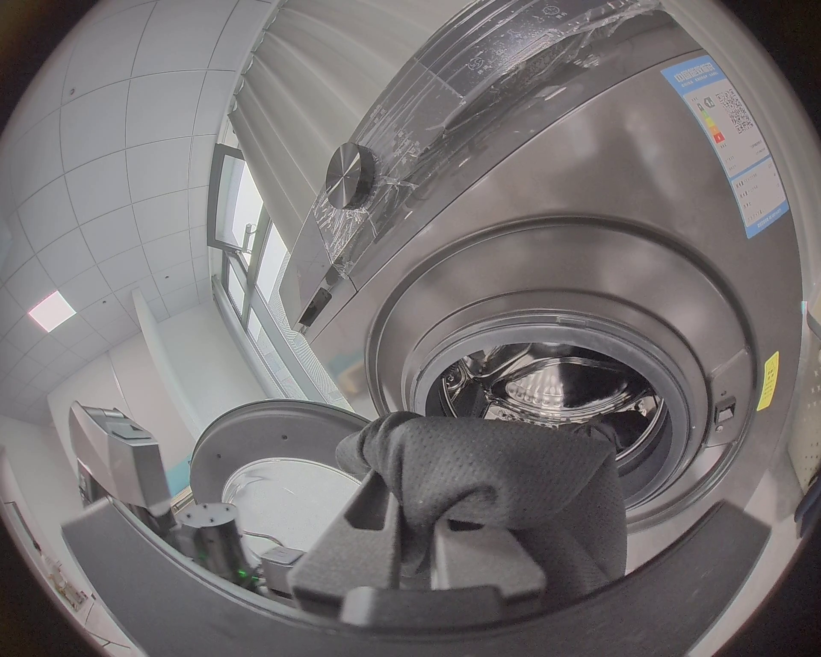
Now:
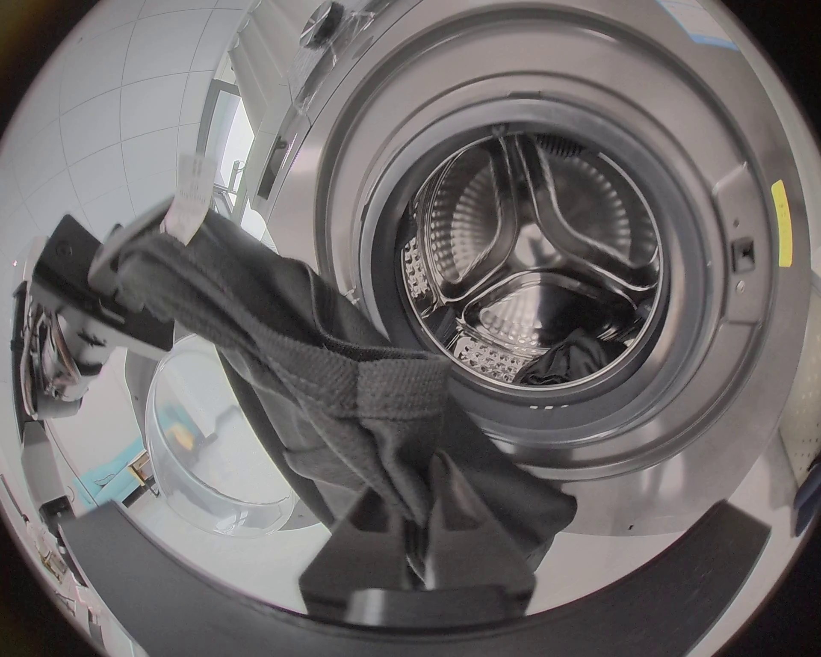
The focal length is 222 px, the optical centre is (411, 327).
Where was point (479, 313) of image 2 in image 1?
[505, 388]
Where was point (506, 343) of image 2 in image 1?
[534, 409]
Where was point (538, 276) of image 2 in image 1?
[557, 358]
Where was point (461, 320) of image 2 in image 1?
[489, 392]
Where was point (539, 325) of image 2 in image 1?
[561, 393]
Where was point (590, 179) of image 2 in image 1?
hidden
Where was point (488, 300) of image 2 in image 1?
[511, 378]
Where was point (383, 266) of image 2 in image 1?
[433, 401]
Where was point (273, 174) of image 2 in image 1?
[316, 309]
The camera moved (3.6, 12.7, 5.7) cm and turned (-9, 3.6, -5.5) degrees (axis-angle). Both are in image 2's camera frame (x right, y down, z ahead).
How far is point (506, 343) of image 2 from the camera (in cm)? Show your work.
Same point in image 1: (534, 409)
Lens distortion: too large to triangulate
Depth ≈ 51.2 cm
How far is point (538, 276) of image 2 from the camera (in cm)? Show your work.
Same point in image 1: (557, 358)
Lens distortion: too large to triangulate
Depth ≈ 39.3 cm
